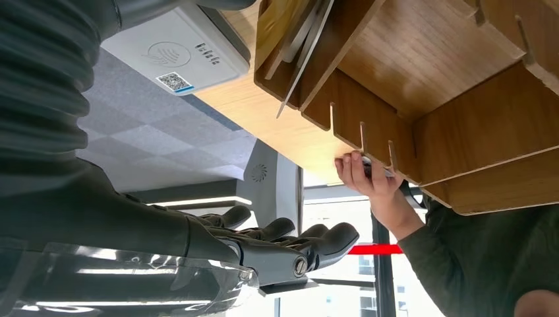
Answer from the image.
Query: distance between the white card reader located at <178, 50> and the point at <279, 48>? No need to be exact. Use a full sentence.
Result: The estimated distance from the point at <279, 48> to the white card reader located at <178, 50> is 0.09 meters.
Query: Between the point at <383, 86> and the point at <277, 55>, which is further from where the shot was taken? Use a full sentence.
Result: Ranking the point at <277, 55> and the point at <383, 86> by depth, the farther comes out as the point at <383, 86>.
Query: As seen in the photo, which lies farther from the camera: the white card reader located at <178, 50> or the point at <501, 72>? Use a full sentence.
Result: Between the white card reader located at <178, 50> and the point at <501, 72>, the greater distance from the camera belongs to the white card reader located at <178, 50>.
